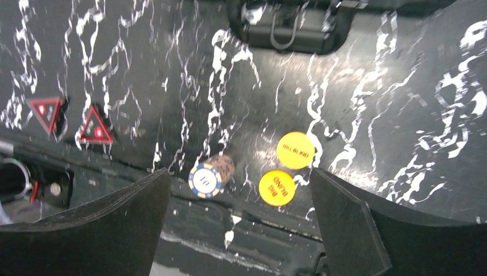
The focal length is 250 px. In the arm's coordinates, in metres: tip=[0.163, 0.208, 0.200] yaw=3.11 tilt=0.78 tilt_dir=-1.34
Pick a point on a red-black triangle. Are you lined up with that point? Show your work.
Red-black triangle: at (45, 106)
Spot straight below the gripper: (275, 137)
Gap right in the picture ≈ -0.365 m
Gap up in the picture ≈ 0.044 m
Picture right, in the arm's axes = (cos(yaw), sin(yaw)) = (cos(3.11), sin(3.11)) = (-1.000, 0.032)
Picture up, in the arm's axes = (-sin(yaw), cos(yaw)) = (-0.032, -1.000)
Move = gap right · picture right + gap up · picture up = -0.365 · (-1.000, 0.032) + 0.044 · (-0.032, -1.000) = (0.364, -0.056) m
Target = tip + move = (0.163, 0.208) + (0.364, -0.056) = (0.527, 0.152) m
Distance to move = √(0.364² + (-0.056)²) = 0.368 m
Lined up (within 0.02 m)? 0.368 ≥ 0.02, so no
